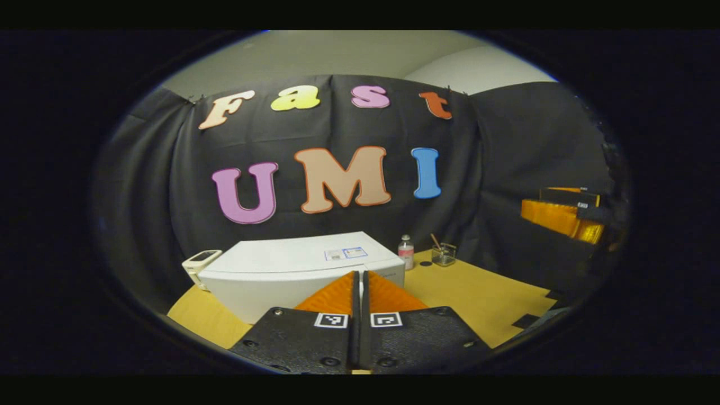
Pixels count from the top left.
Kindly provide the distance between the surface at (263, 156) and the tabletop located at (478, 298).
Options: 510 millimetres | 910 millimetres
910 millimetres
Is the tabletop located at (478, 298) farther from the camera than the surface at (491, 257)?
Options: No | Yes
No
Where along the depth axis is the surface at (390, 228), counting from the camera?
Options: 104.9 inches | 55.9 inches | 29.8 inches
29.8 inches
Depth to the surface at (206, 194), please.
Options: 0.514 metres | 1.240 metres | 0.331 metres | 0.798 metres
0.514 metres
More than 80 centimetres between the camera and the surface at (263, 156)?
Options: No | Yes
No
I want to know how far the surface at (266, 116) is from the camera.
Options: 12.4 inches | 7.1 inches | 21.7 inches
21.7 inches
